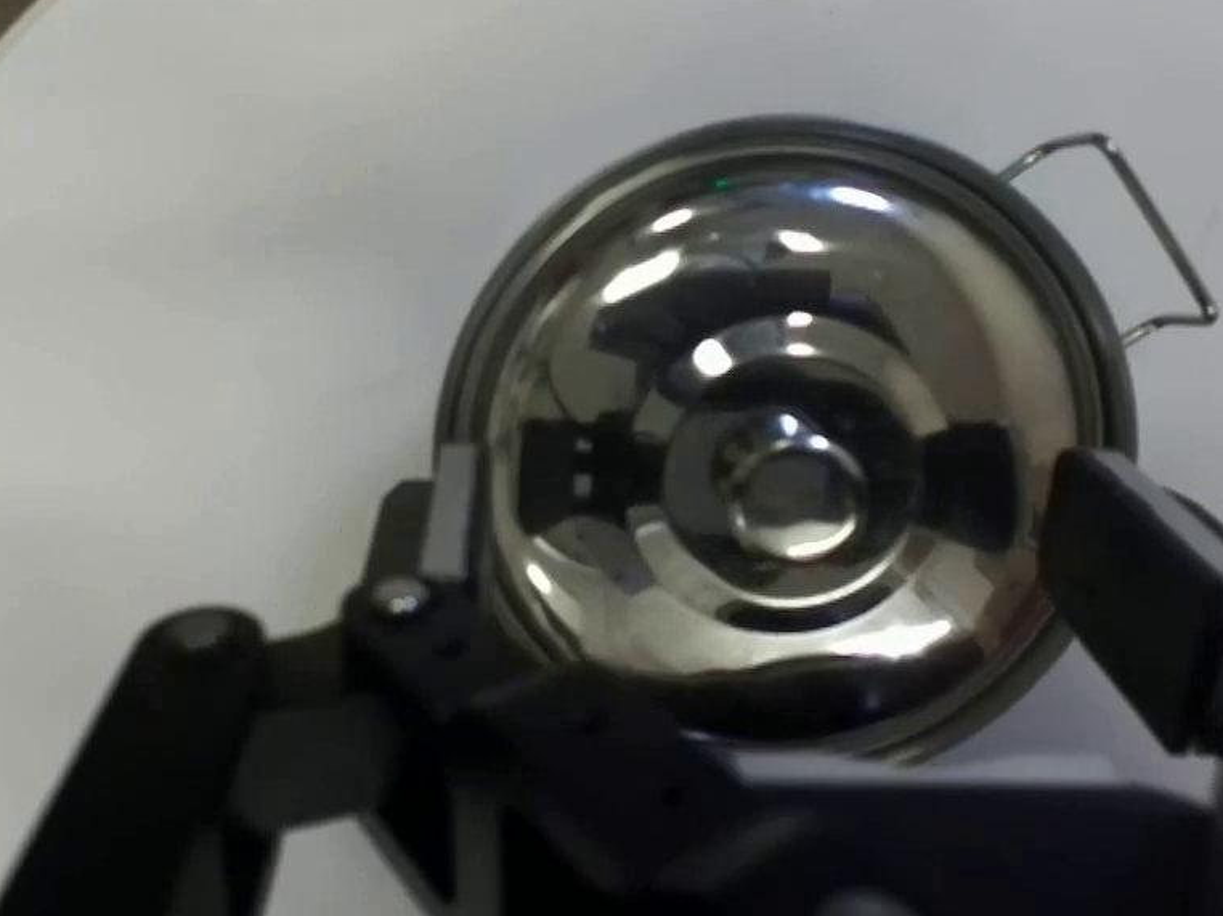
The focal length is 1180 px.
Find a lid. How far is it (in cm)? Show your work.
Pixel: (785, 368)
Endpoints: (471, 319), (1037, 513)
Size in pixels = √((1037 − 471)² + (513 − 319)²) = 598 px
True size ≈ 8.7 cm
Distance = focal length × true size / size in pixels = 1180 × 8.7 / 598 = 17.2 cm
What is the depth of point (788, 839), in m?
0.08
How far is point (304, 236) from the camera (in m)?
0.21
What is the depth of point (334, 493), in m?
0.22
